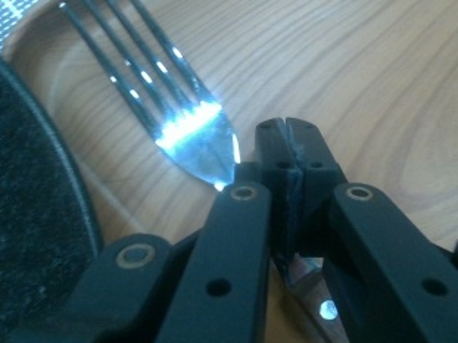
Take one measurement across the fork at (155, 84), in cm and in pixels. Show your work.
Real size ≈ 2.3 cm
Edge pixels: (128, 105), (186, 62)
Size in the image = √((186 − 128)² + (105 − 62)²) = 72 px
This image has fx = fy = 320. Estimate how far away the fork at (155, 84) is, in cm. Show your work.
Depth = focal length × real size / size in the image = 320 × 2.3 / 72 = 10.2 cm
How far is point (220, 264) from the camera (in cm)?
5.8
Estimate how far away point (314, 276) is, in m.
0.09
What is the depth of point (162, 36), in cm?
10.2
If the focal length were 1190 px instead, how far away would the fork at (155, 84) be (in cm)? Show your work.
Depth = focal length × real size / size in the image = 1190 × 2.3 / 72 = 38.0 cm
